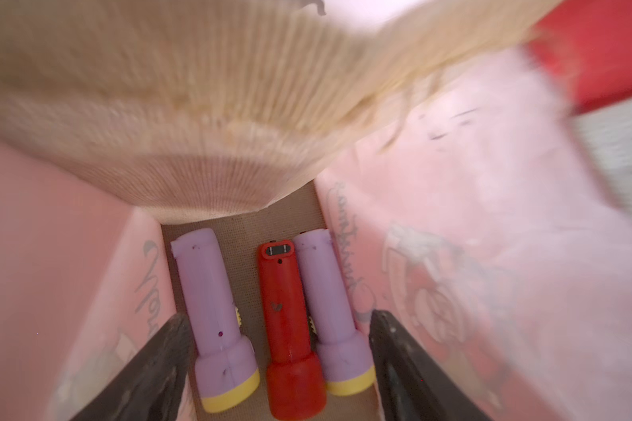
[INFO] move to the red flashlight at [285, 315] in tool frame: Right by 0.7 cm, down by 10.0 cm, forward by 8.4 cm.
